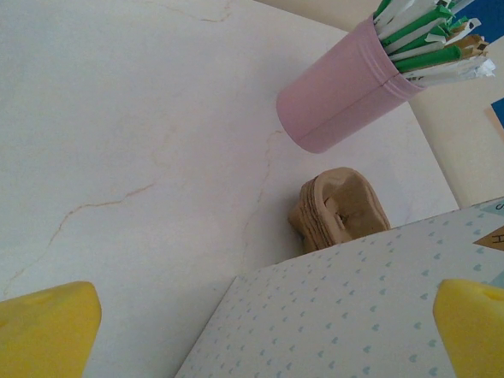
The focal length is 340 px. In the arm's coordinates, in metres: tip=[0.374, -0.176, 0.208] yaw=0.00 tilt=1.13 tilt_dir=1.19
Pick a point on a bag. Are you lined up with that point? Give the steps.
Bag: at (346, 318)
Where the gripper would land if lowered vertically: (93, 344)
Gap right in the image: about 0.075 m
Gap up in the image: about 0.005 m
Image right, in the arm's axes = (cos(yaw), sin(yaw)) = (cos(0.00), sin(0.00)) = (1.000, 0.000)
Image up, in the arm's axes = (-sin(yaw), cos(yaw)) = (0.000, 1.000)
Move = gap right * image right + gap up * image up = 0.075 * (1.000, 0.000) + 0.005 * (0.000, 1.000) = (0.075, 0.005) m
Target = tip + move = (0.374, -0.176) + (0.075, 0.005) = (0.449, -0.171) m
Distance to move = sqrt(0.075^2 + 0.005^2) = 0.075 m
Lined up (within 0.02 m)? 0.075 >= 0.02, so no
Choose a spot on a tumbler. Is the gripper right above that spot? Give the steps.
Tumbler: at (341, 96)
Where the gripper would land if lowered vertically: (93, 344)
Gap right in the image: about 0.180 m
Gap up in the image: about 0.250 m
Image right, in the arm's axes = (cos(yaw), sin(yaw)) = (cos(0.00), sin(0.00)) = (1.000, 0.000)
Image up, in the arm's axes = (-sin(yaw), cos(yaw)) = (0.000, 1.000)
Move = gap right * image right + gap up * image up = 0.180 * (1.000, 0.000) + 0.250 * (0.000, 1.000) = (0.180, 0.250) m
Target = tip + move = (0.374, -0.176) + (0.180, 0.250) = (0.554, 0.074) m
Distance to move = sqrt(0.180^2 + 0.250^2) = 0.308 m
Lined up (within 0.02 m)? 0.308 >= 0.02, so no
